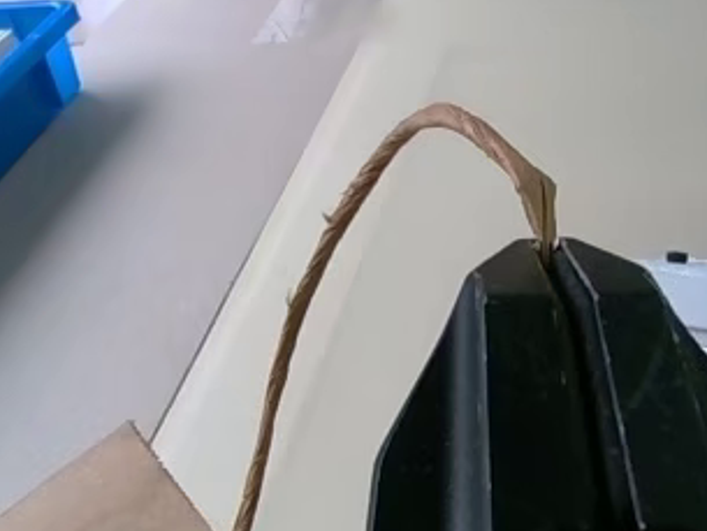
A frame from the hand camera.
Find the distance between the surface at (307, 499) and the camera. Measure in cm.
34.0 cm
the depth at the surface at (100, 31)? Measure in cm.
74.1 cm
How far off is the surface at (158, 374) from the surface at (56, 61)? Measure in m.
0.291 m
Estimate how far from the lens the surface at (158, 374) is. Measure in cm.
41.6 cm
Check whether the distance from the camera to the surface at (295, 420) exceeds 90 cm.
no
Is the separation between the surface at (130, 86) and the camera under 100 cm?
yes
